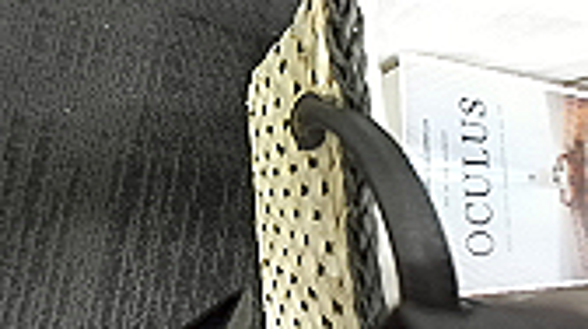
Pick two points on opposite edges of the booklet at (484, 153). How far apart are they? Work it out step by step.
Actual size: about 17.2 cm
Endpoints: (484, 71), (484, 292)
Apparent size = 292 - 71 = 221 px
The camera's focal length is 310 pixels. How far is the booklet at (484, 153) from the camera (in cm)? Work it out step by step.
Depth = focal length * actual size / apparent size = 310 * 17.2 / 221 = 24.1 cm
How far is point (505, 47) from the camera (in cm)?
23.6
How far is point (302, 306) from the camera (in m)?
0.203
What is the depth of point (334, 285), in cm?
16.1
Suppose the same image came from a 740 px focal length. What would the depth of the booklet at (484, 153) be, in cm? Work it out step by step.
Depth = focal length * actual size / apparent size = 740 * 17.2 / 221 = 57.6 cm
